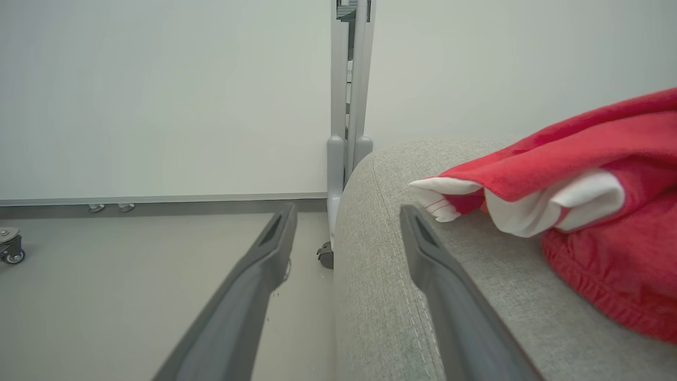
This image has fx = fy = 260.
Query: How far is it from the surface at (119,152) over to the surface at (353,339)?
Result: 676 millimetres.
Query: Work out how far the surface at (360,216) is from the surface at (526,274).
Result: 149 millimetres.
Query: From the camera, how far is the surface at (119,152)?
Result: 583 millimetres.
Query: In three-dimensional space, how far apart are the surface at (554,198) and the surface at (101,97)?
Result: 736 millimetres.
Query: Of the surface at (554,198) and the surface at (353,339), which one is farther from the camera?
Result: The surface at (353,339).
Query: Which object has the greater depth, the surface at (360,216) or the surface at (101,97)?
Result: The surface at (101,97).
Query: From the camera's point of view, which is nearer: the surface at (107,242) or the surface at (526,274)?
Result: The surface at (526,274).
